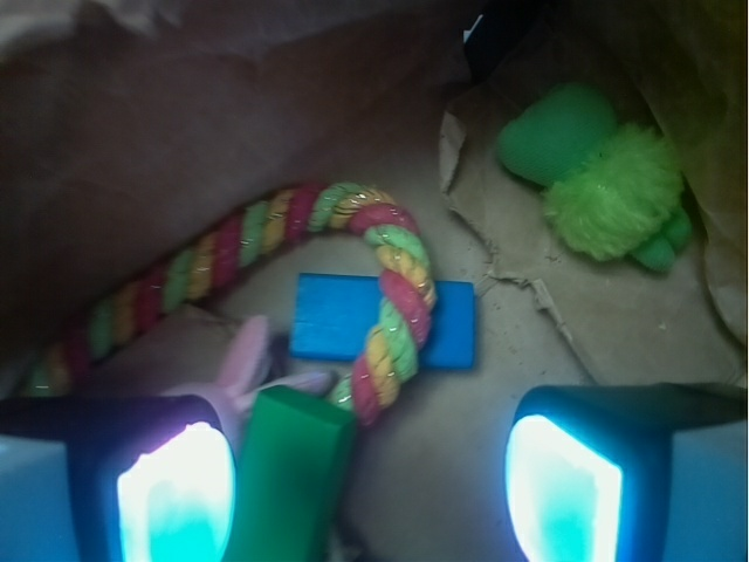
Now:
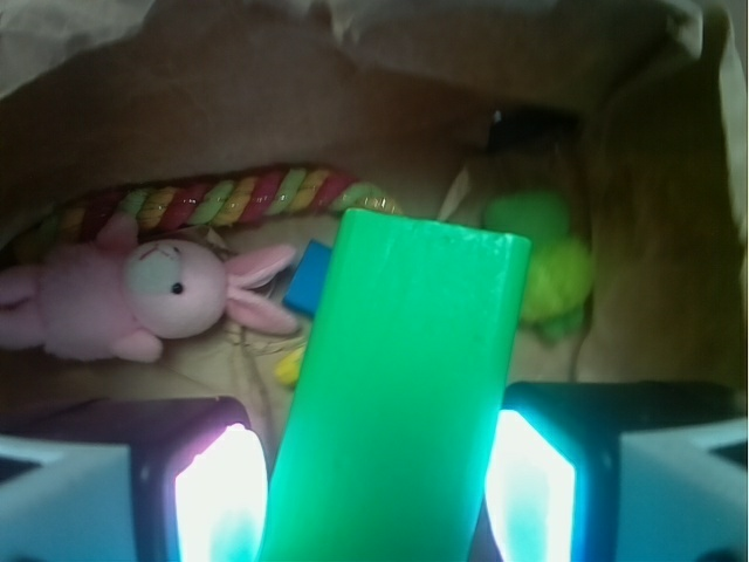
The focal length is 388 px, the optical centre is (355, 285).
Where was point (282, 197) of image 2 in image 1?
[246, 241]
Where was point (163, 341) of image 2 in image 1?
hidden
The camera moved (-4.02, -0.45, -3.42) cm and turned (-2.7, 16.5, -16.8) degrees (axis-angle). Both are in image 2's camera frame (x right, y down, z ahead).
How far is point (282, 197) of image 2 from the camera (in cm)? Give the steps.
Match in image 1: (246, 241)
Lens distortion: small
Without the rotation = (246, 241) rotated by (2.7, -16.5, 16.8) degrees = (135, 164)
Parallax in x = 135 - 282 = -147 px
Pixels from centre = 135 - 355 = -220 px
Depth = (focal length * move right - pixels from centre * move ahead) / parallax = (388 * (-4.02) - (-220) * (-3.42)) / (-147) = (-1559.76 - 752.4) / (-147) = -2312.16 / (-147) = 15.7 cm
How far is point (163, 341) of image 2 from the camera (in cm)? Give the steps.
Match in image 1: hidden, so can't triangulate
Depth by eye ≈ 16.2 cm
